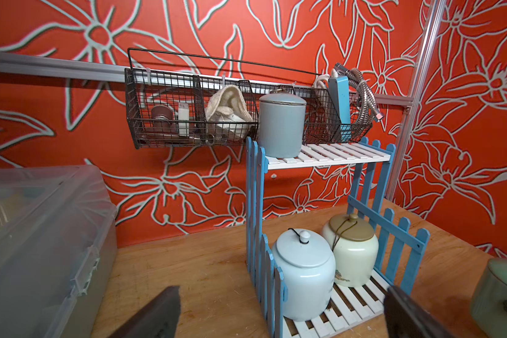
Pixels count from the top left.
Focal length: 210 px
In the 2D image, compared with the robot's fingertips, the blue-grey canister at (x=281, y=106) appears higher.
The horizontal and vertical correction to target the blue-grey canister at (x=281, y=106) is 0.3 cm to the right and 3.8 cm up.
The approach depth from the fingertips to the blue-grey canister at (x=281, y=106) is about 26.1 cm.
